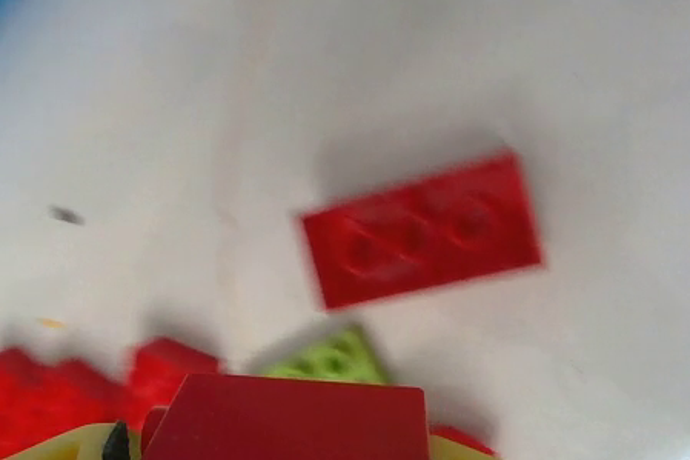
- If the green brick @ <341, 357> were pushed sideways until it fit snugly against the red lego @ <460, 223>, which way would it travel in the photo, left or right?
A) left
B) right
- B) right
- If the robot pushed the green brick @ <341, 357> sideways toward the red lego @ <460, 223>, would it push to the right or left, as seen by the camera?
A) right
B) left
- A) right
